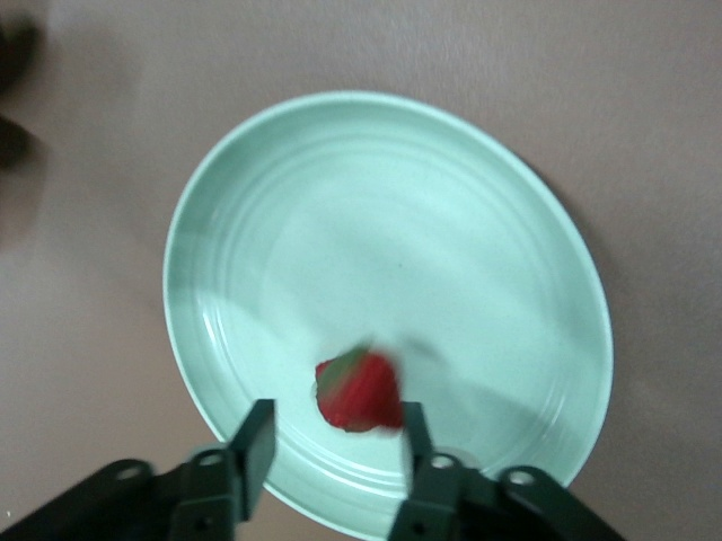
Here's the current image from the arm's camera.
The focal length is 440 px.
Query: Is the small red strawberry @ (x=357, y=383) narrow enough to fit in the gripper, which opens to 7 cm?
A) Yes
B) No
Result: A
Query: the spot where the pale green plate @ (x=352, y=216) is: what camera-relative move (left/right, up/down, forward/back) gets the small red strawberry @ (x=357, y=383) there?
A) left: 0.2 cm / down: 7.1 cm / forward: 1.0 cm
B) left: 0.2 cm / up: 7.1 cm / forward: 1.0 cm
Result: B
